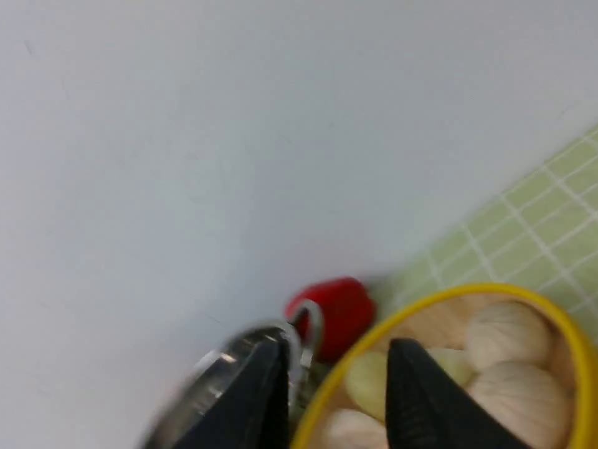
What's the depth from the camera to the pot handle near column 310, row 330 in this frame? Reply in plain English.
In this image, the depth of the pot handle near column 310, row 330 is roughly 47.7 centimeters.
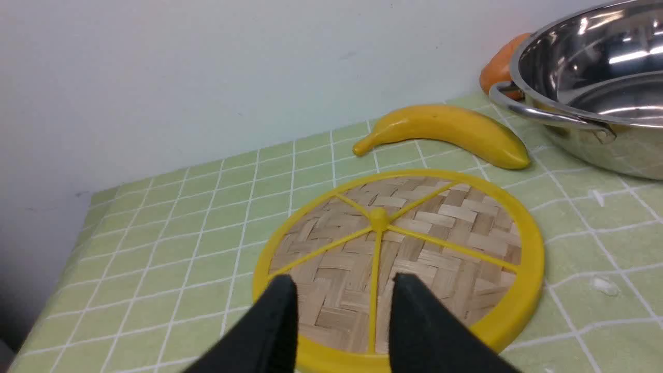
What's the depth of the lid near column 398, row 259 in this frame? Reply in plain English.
In this image, the depth of the lid near column 398, row 259 is roughly 32.4 centimeters.
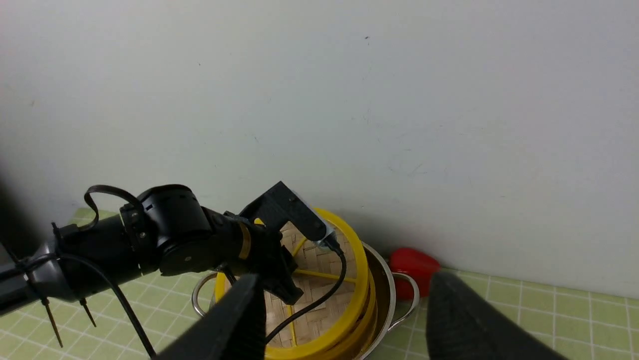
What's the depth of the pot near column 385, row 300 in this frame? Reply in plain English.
In this image, the depth of the pot near column 385, row 300 is roughly 65.9 centimeters.
